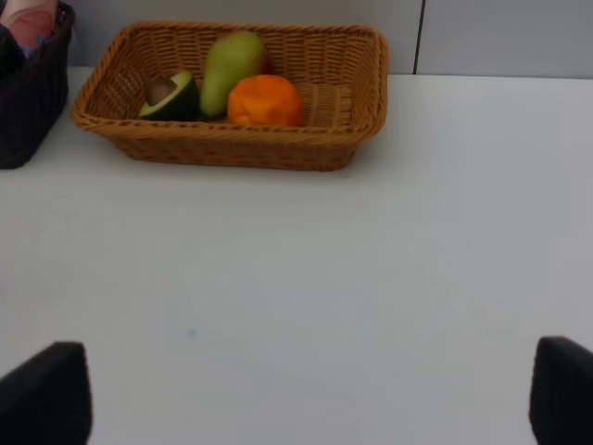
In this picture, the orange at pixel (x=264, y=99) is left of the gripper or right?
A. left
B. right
A
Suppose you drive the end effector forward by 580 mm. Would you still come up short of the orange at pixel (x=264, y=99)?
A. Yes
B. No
B
